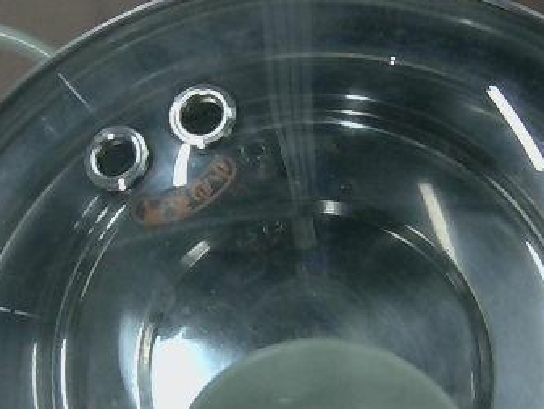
- depth from camera for the spot at pixel <522, 231>
Give it in centimetres.
- 23.5 cm
- Is the gap between the camera and the spot at pixel <297, 249> smaller than 10 cm? Reply YES or NO.
- NO
- hey which is further back, the spot at pixel <514, 361> or the spot at pixel <5, 215>
- the spot at pixel <514, 361>
- Camera-to-spot at pixel <15, 115> range, in centimetres?
- 19.6 cm
- Estimate how far from the lens the spot at pixel <255, 346> is. Give it in centimetres.
- 27.2 cm
